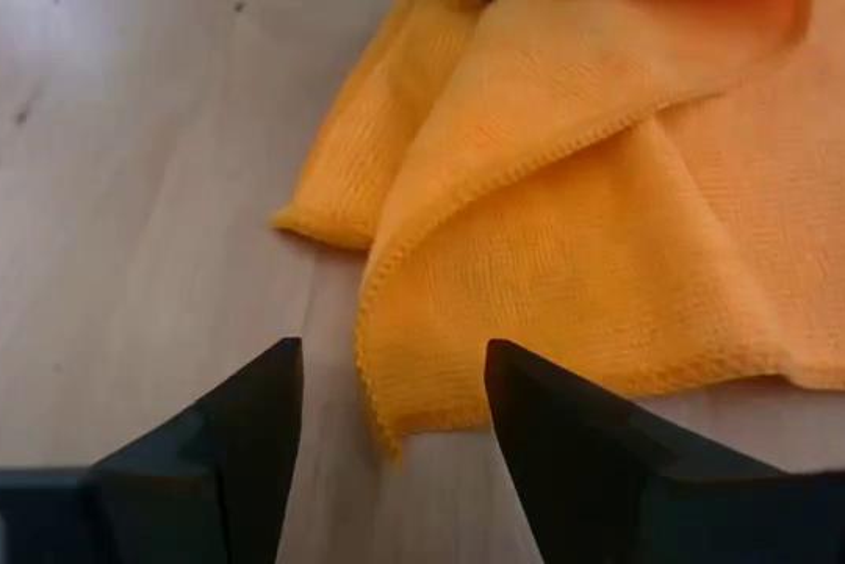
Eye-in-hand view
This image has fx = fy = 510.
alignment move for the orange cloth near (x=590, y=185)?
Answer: Right 49 millimetres and up 34 millimetres
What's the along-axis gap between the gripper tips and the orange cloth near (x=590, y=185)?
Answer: Approximately 32 millimetres
